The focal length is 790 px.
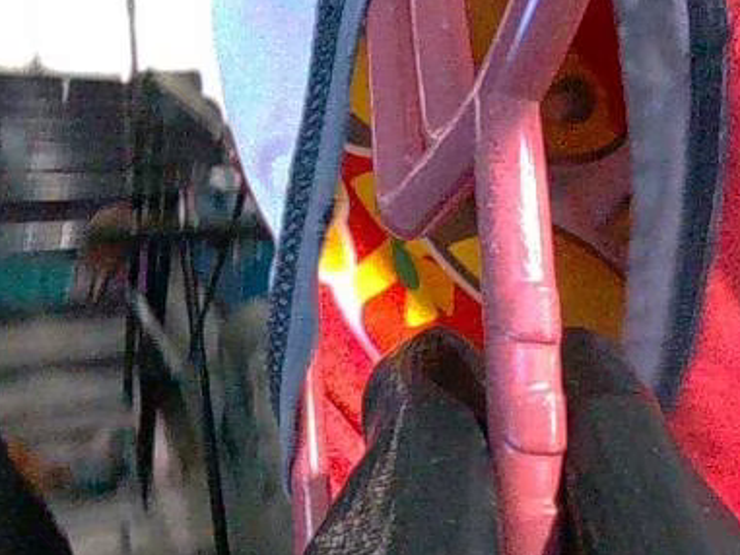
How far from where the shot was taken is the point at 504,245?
0.07 m

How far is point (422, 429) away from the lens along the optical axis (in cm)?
6.8

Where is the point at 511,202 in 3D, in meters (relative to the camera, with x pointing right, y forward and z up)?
(0.013, 0.069, 0.007)

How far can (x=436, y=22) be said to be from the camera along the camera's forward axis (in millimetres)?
104

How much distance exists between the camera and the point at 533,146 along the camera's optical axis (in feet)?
0.23

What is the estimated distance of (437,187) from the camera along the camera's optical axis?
0.299 ft

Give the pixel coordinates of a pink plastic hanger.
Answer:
(513, 239)

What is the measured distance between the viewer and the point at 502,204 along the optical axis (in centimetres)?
6.9

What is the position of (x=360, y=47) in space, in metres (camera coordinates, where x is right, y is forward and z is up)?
(-0.001, 0.128, 0.037)

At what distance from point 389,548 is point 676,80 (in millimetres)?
75

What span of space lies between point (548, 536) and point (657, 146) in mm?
65

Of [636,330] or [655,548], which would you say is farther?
[636,330]

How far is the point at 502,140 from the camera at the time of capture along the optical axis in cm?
7.1

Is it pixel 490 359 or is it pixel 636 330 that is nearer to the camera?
pixel 490 359

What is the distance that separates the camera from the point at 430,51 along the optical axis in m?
0.10

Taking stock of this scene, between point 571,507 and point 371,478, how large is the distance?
17mm

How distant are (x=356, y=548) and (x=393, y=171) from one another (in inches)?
2.53
